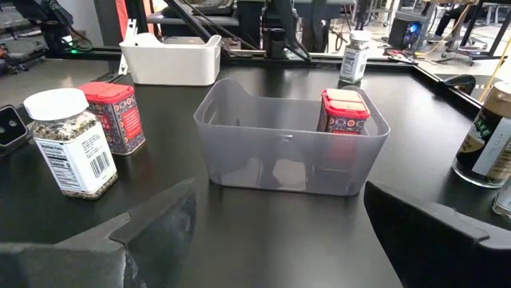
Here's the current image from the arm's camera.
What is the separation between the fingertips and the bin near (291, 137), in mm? 153mm.
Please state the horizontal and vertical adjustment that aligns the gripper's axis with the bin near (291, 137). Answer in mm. Right by 21mm, down by 28mm.
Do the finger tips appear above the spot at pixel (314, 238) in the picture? Yes.
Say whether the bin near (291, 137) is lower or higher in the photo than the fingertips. Higher.
